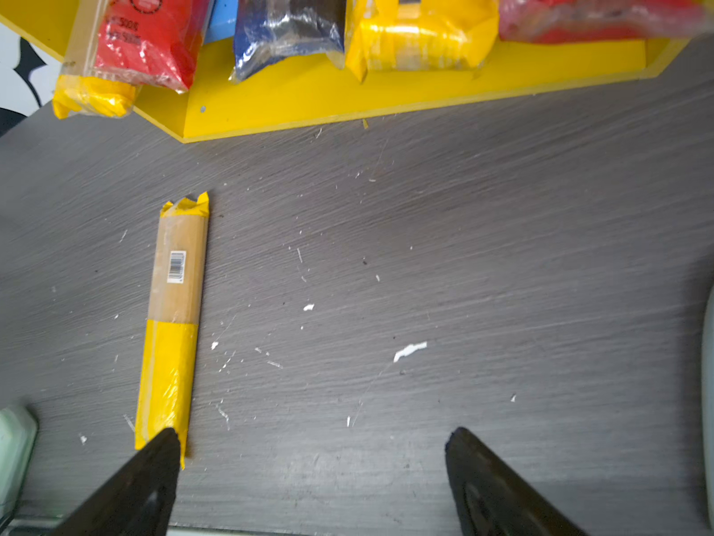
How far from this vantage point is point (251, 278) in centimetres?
35.2

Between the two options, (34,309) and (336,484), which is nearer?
(336,484)

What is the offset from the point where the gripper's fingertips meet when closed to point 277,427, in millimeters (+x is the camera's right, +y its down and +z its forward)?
(-74, 113, 226)

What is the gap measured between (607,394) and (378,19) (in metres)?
0.288

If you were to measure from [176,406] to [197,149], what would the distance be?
1.055 ft

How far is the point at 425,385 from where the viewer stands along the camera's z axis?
0.942ft

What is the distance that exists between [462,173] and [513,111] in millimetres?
66

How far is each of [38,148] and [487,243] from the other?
2.681 ft

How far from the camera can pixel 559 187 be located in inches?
11.07

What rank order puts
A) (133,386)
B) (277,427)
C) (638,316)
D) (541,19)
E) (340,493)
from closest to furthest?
(541,19) → (638,316) → (340,493) → (277,427) → (133,386)

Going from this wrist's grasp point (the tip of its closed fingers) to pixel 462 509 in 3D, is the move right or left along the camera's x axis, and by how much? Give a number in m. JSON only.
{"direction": "right", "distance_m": 0.044}

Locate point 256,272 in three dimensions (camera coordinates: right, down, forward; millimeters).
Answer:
(-124, 5, 351)

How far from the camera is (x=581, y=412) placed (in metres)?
0.257

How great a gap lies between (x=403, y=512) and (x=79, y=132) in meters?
0.737

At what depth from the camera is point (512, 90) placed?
293 mm

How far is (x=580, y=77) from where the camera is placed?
0.915 ft

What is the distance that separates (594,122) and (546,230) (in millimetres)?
92

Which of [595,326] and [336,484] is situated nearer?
[595,326]

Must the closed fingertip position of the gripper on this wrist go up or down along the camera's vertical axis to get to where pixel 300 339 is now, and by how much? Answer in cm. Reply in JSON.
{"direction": "down", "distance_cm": 2.3}

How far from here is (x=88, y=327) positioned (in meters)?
0.421

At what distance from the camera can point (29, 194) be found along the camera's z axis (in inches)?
20.14

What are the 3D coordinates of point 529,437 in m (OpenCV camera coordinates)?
(0.137, 0.129, 0.263)

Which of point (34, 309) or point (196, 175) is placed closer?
point (196, 175)

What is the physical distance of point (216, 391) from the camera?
13.58 inches

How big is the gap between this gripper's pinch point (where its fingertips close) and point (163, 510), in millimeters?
44

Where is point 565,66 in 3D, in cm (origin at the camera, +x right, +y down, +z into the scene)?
(17.2, -15.9, 28.2)

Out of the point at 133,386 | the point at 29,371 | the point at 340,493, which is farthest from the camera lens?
the point at 29,371
